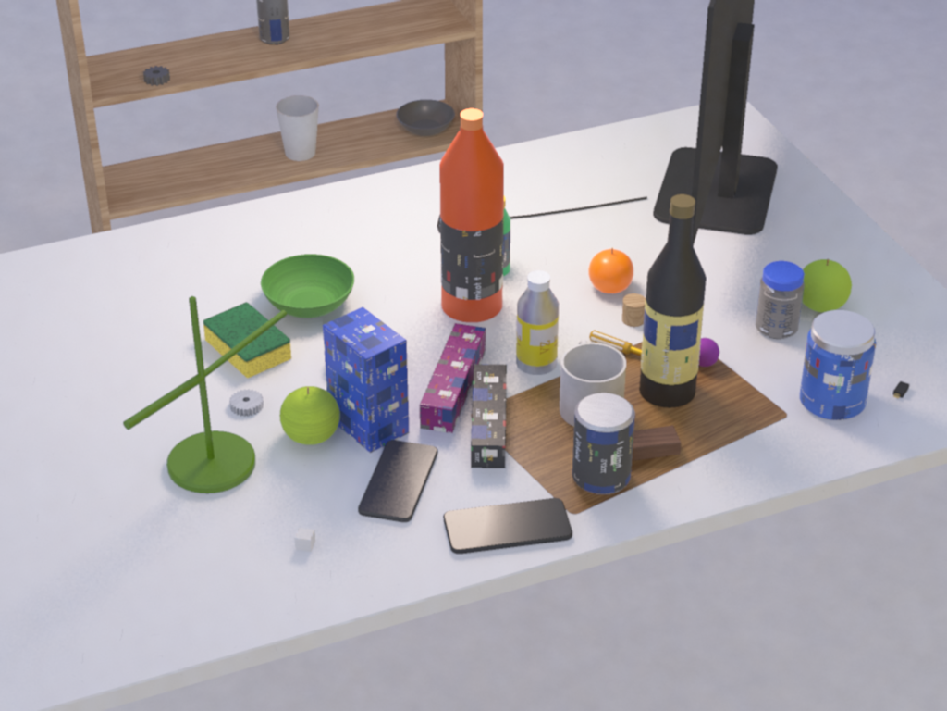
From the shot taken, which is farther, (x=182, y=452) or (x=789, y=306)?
(x=789, y=306)

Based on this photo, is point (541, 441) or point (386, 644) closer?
point (541, 441)

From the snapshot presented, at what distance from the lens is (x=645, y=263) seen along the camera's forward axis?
268.5 cm

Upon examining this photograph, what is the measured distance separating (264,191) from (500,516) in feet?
6.640

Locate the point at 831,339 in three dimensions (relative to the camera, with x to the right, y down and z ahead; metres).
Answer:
(0.459, -0.021, 2.332)

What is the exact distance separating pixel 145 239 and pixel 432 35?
106.8 centimetres

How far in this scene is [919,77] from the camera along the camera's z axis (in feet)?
14.852

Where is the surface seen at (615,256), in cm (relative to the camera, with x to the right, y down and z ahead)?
(20.2, -14.0, 259.2)

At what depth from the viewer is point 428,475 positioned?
230.2cm

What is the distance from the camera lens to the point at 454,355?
2441 mm

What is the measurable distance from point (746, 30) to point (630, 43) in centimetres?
202.3

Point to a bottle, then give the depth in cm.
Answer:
[673, 315], 232.3 cm

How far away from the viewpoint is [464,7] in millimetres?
3657

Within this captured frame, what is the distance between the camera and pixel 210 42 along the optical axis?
11.769 ft

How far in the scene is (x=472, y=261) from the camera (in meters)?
2.504

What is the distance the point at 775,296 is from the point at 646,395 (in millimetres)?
236

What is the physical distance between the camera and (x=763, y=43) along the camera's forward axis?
15.309 ft

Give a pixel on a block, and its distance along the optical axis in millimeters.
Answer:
(656,442), 2325 millimeters

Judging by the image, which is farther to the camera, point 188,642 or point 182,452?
point 182,452
